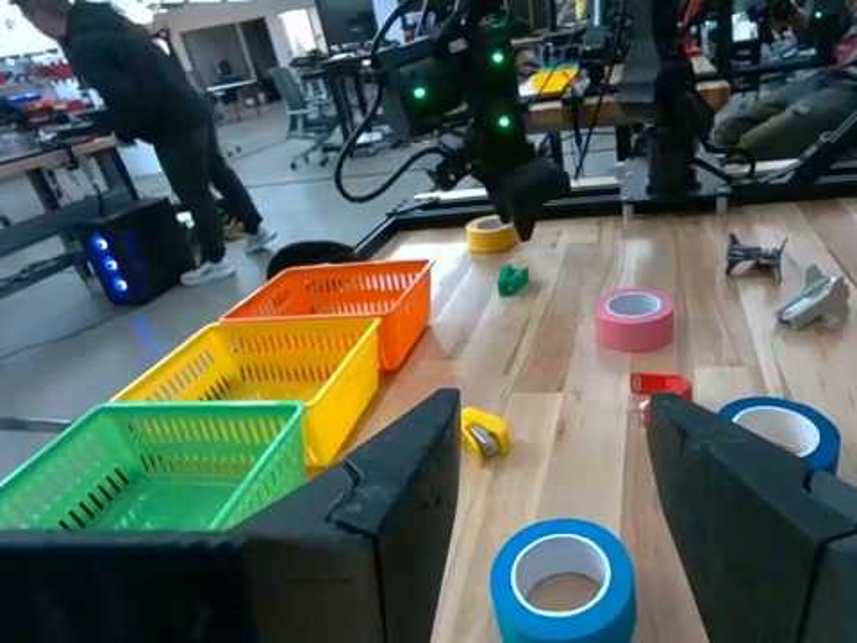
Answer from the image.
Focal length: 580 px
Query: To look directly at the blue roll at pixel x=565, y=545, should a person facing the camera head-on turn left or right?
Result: left
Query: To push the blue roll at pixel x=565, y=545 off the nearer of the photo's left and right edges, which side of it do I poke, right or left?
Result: left
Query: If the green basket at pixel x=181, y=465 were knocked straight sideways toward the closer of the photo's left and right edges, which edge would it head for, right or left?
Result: left
